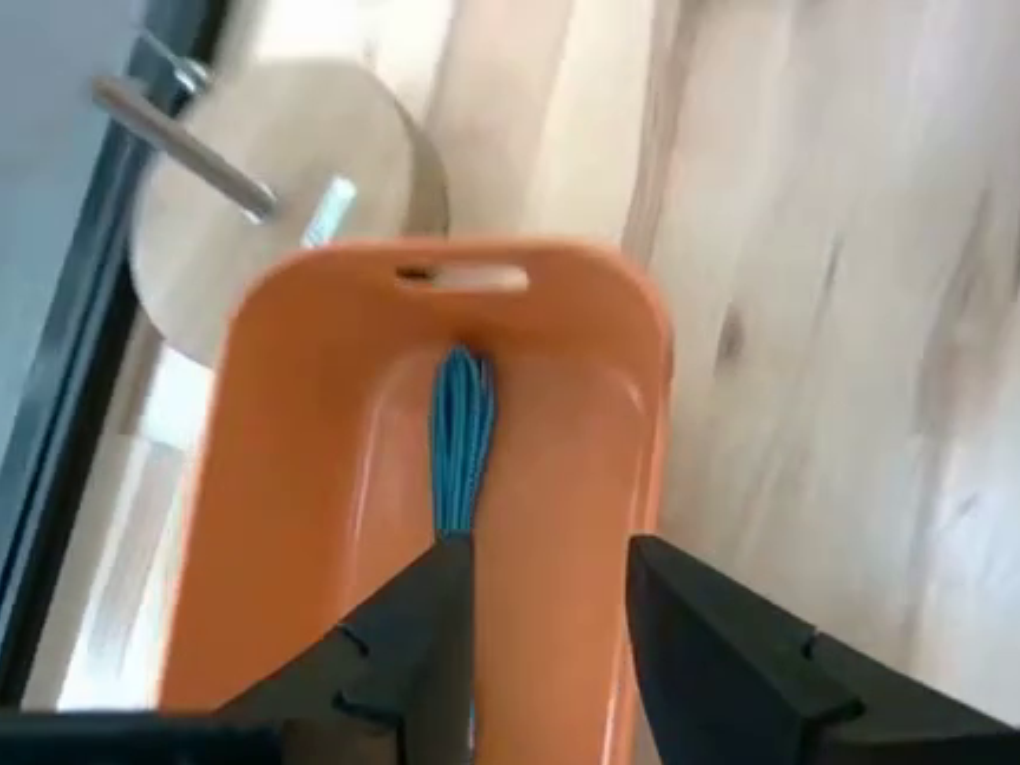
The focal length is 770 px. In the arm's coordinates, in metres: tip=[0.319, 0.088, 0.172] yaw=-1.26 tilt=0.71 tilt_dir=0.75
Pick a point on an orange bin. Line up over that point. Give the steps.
Orange bin: at (310, 527)
Where the gripper would land: (678, 617)
Gap right in the image ≈ -0.134 m
Gap up in the image ≈ 0.035 m
Image right, in the arm's axes = (cos(yaw), sin(yaw)) = (cos(-1.26), sin(-1.26)) = (0.306, -0.952)
Image up, in the arm's axes = (-sin(yaw), cos(yaw)) = (0.952, 0.306)
Move = gap right × image right + gap up × image up = -0.134 × (0.306, -0.952) + 0.035 × (0.952, 0.306) = (-0.008, 0.138) m
Goal = tip + move = (0.319, 0.088) + (-0.008, 0.138) = (0.311, 0.226) m
Length of the move = √((-0.008)² + 0.138²) = 0.138 m
Lined up already (within 0.02 m)? 0.138 ≥ 0.02, so no
